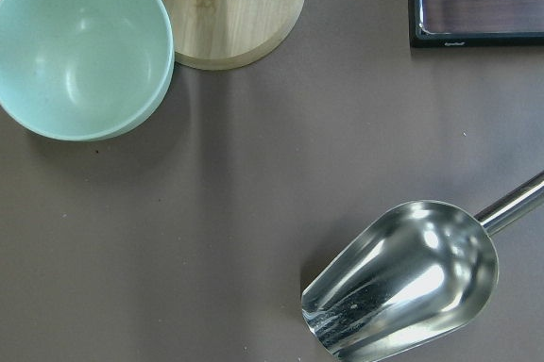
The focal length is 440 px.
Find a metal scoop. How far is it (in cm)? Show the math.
Location: (405, 283)
Edges: (433, 201), (480, 309)
Size in the image = √((480 - 433)² + (309 - 201)²) = 118 px
Physical size ≈ 8.3 cm
Distance from the camera = focal length · physical size / size in the image = 440 · 8.3 / 118 = 30.9 cm
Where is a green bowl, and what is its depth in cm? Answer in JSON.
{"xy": [76, 59], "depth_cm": 35.1}
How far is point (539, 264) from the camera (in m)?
0.35
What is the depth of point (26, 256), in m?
0.35
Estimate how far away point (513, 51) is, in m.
0.36
